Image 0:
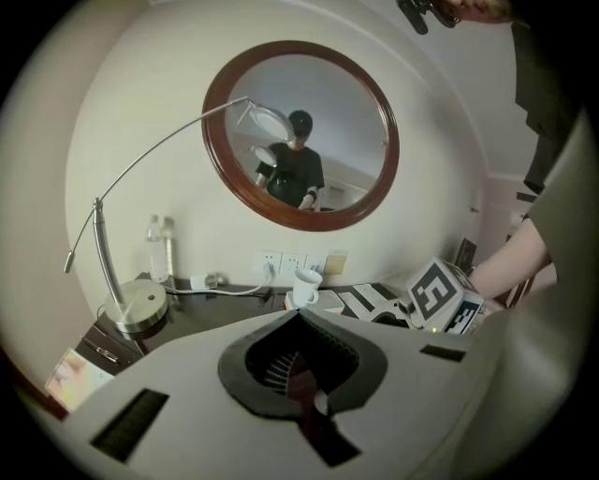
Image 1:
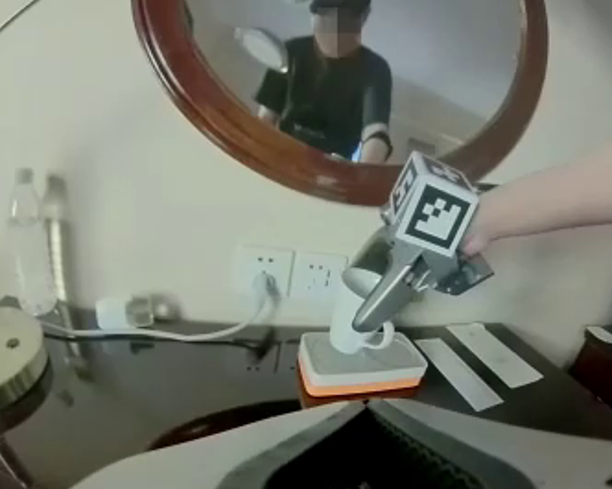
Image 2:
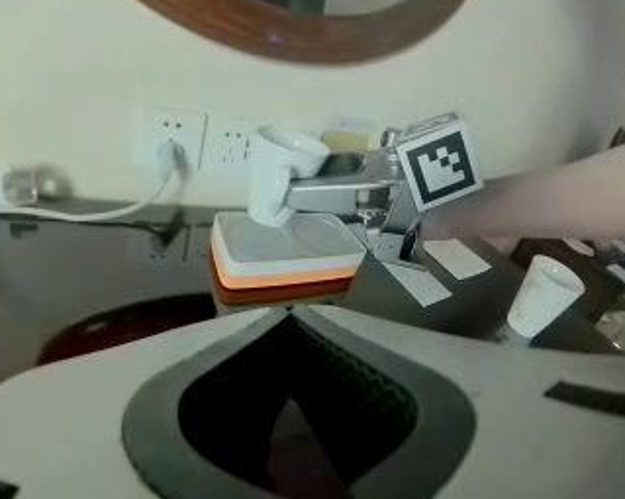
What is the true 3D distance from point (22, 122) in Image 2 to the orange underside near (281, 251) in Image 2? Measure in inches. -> 14.9
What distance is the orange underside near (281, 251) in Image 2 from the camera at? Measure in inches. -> 13.6
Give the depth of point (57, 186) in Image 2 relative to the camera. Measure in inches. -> 13.1
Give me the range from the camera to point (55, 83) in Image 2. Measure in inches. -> 9.8
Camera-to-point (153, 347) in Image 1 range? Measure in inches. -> 15.2
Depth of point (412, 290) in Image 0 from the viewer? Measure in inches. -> 6.1
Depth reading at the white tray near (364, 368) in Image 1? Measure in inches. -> 14.0
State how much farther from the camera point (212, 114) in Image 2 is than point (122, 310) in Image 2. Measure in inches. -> 4.1
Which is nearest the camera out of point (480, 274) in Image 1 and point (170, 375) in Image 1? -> point (480, 274) in Image 1
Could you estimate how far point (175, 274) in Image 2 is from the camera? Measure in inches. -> 12.6
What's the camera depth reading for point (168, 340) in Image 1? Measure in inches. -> 16.1
